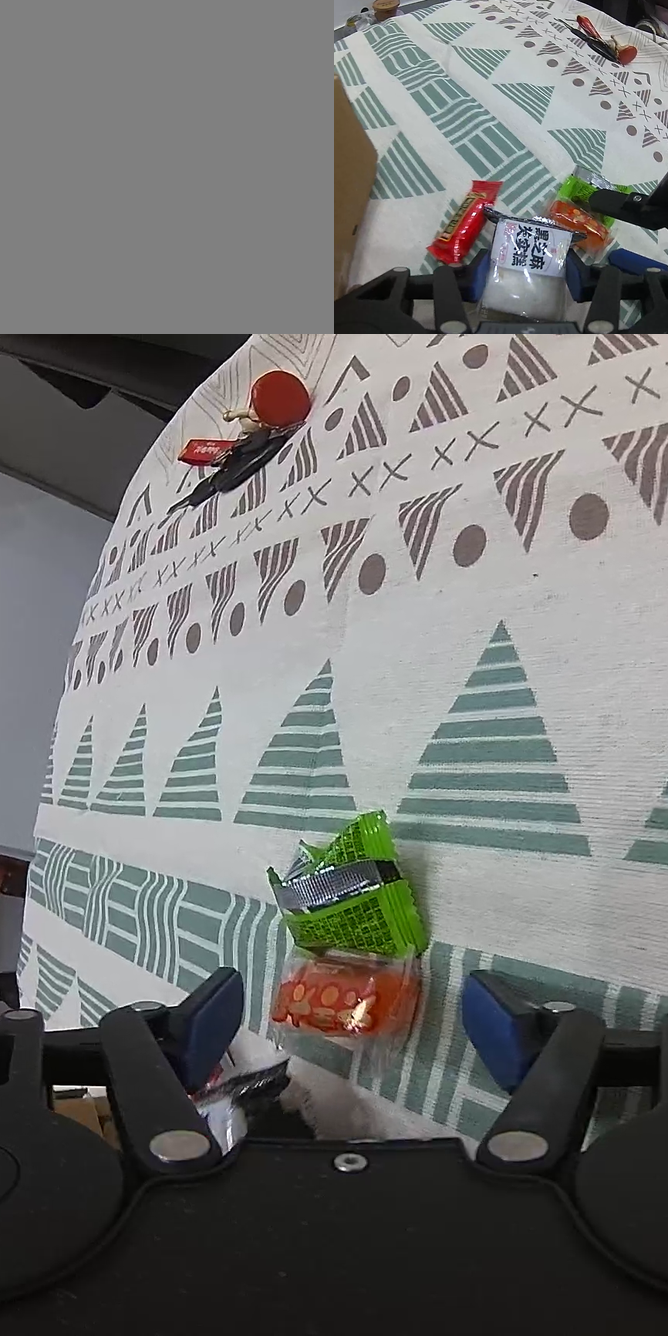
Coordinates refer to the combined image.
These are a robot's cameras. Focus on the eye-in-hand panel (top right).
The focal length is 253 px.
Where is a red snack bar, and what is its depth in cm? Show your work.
Pixel: (463, 222)
Opposite edges: (456, 212), (481, 229)
Size in pixels = √((481 − 456)² + (229 − 212)²) = 30 px
Actual size ≈ 2.1 cm
Depth = focal length × actual size ÷ size in pixels = 253 × 2.1 ÷ 30 = 17.7 cm
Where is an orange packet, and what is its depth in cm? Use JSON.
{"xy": [576, 222], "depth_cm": 17.8}
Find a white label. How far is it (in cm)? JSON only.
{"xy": [529, 256], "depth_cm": 13.0}
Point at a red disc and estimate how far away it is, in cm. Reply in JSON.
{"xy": [628, 55], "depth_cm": 35.0}
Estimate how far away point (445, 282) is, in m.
0.084
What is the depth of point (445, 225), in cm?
17.2
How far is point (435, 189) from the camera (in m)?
0.182
